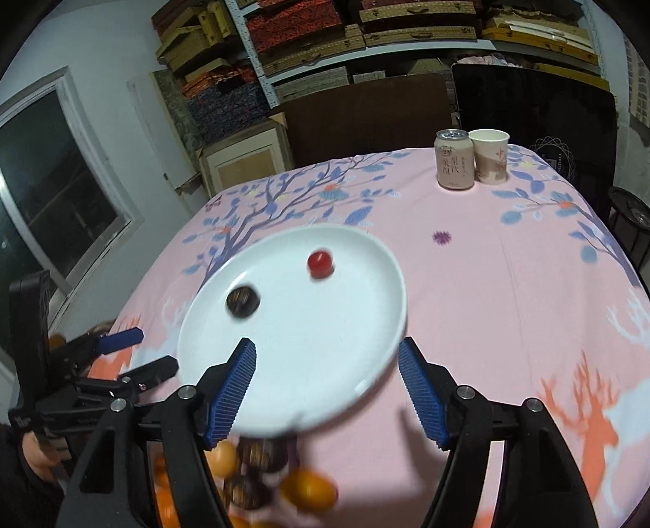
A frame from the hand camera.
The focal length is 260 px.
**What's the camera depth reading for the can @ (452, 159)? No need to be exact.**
From the viewpoint of this photo, the can @ (452, 159) is 33 cm away.

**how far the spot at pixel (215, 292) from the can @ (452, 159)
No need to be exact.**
The estimated distance from the can @ (452, 159) to the spot at pixel (215, 292) is 39 cm.

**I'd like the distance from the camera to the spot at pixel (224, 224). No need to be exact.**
Seen from the camera, the spot at pixel (224, 224) lies at a depth of 52 cm.

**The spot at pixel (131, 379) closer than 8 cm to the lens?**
No.

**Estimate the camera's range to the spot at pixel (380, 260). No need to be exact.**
Along the camera's viewing axis, the spot at pixel (380, 260) is 26 cm out.

